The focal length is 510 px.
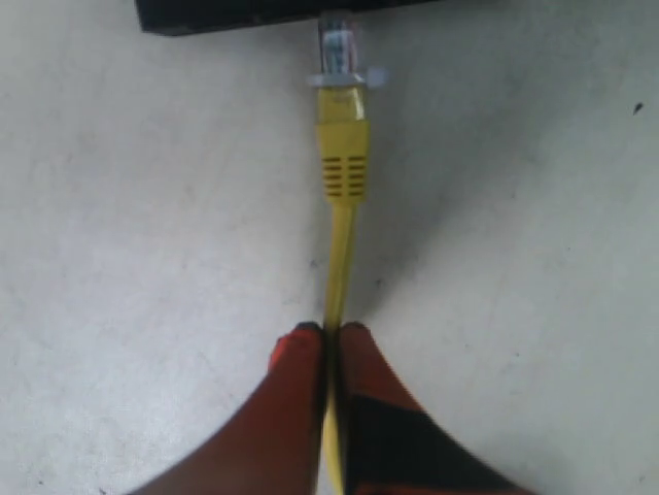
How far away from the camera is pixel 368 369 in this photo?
92mm

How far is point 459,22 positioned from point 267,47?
45mm

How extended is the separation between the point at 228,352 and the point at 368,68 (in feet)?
0.268

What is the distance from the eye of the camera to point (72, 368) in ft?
0.445

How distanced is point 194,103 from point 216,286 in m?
0.046

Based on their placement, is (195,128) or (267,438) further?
(195,128)

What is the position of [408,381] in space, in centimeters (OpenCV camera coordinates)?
(2.3, 4.4, 14.4)

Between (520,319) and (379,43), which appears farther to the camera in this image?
(520,319)

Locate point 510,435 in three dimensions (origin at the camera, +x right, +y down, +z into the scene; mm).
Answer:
(54, 63, 153)

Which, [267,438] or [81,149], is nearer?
[267,438]

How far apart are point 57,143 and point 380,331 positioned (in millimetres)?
93

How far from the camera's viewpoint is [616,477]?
0.160 meters

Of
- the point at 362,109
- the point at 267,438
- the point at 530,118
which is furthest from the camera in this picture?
the point at 530,118

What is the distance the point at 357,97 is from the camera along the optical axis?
0.103m

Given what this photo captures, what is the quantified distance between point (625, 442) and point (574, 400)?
0.081ft

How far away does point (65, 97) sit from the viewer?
116 mm

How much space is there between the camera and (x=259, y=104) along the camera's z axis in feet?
0.391

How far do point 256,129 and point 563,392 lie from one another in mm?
115

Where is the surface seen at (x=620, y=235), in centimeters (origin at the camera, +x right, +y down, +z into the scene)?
(7.7, 0.3, 13.6)

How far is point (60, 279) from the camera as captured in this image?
128 millimetres

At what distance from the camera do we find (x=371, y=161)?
125 mm

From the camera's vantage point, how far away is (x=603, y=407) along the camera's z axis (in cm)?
15.2

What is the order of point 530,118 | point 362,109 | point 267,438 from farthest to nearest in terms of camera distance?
point 530,118 → point 362,109 → point 267,438
